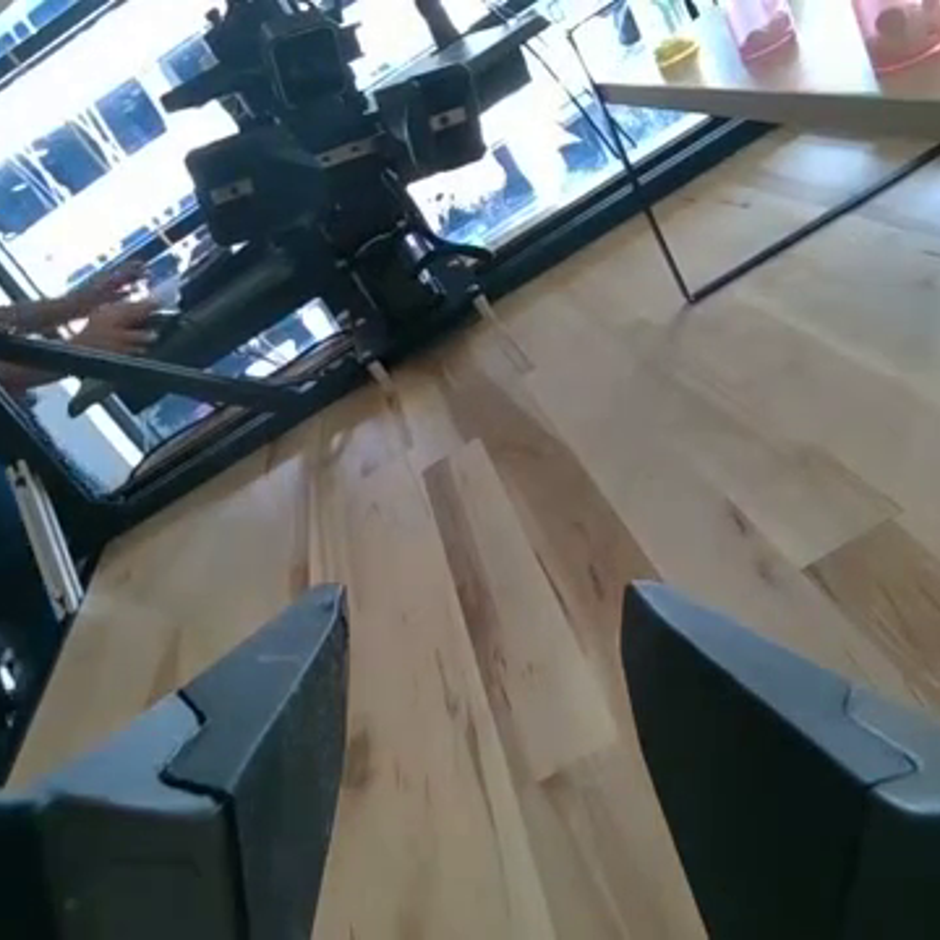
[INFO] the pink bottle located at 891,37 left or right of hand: Right.
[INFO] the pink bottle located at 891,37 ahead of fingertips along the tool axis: 20.5 cm.
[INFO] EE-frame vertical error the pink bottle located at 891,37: 9.1 cm up.
